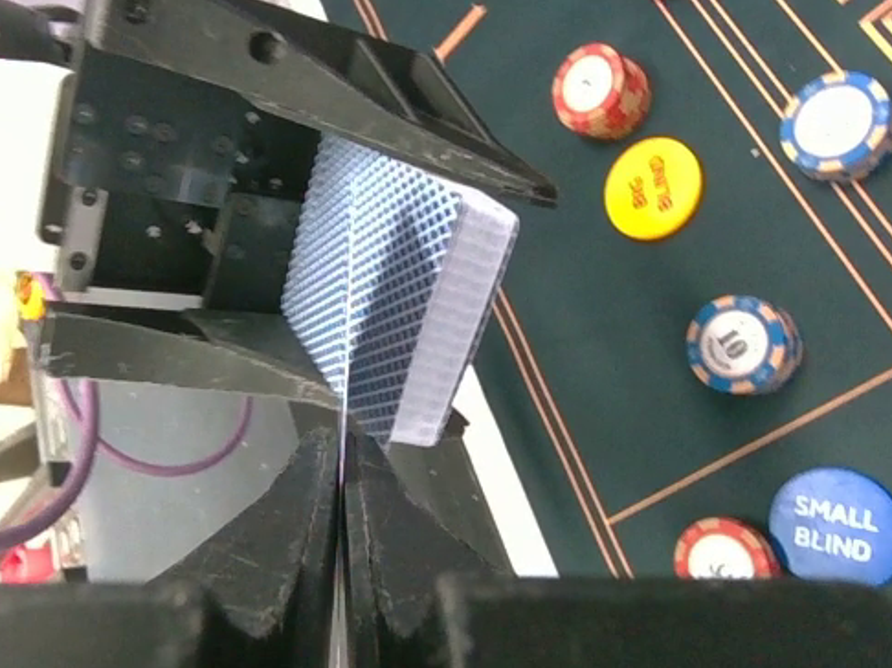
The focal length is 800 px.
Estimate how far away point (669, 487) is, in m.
0.37
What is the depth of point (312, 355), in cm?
23.7
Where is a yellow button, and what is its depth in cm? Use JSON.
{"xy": [656, 173], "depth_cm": 38.2}
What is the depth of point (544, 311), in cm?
42.9
